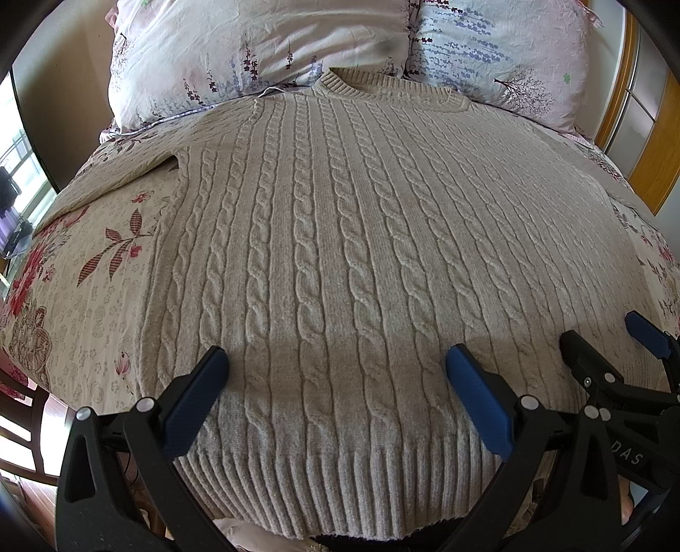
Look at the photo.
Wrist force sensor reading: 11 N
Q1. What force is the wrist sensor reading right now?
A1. 11 N

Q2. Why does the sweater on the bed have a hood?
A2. It doesn't have a hood; it has a ribbed round neckline.

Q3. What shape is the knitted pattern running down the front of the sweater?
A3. Twisted, rope-like cables

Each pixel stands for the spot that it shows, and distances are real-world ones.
Q4. Please estimate how far the spot at (199, 387) lies from the spot at (234, 197).
A4. approximately 136 mm

Q5. Depth estimate for the spot at (383, 369), please.
A5. approximately 107 mm

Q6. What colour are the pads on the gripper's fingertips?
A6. Dark blue

Q7. Which is nearer to us in this shot, the spot at (415, 141) or the sweater at (340, 238)?
A7. the sweater at (340, 238)

Q8. What depth would a depth sensor at the camera report for the spot at (554, 256)?
A8. approximately 141 mm

